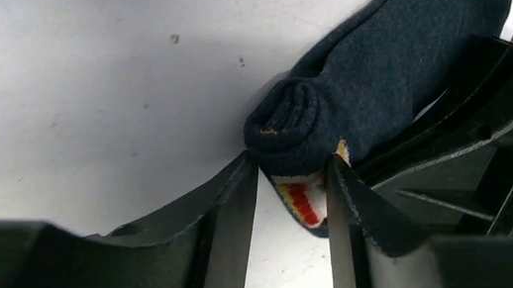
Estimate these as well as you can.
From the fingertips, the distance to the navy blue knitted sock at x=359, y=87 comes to 4.4 centimeters.
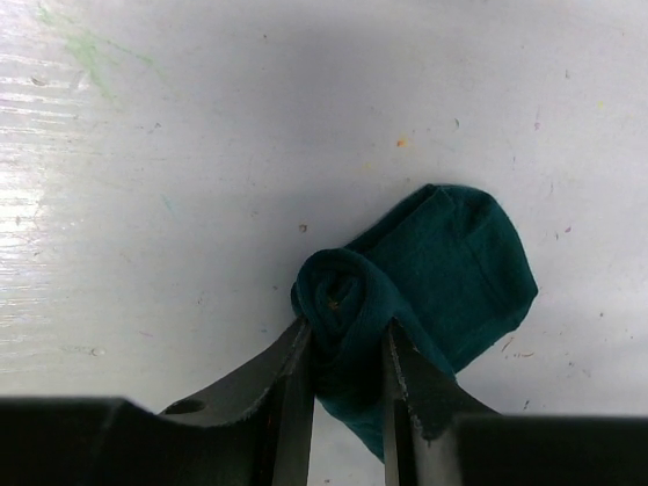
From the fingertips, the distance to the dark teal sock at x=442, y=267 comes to 4.5 centimeters.
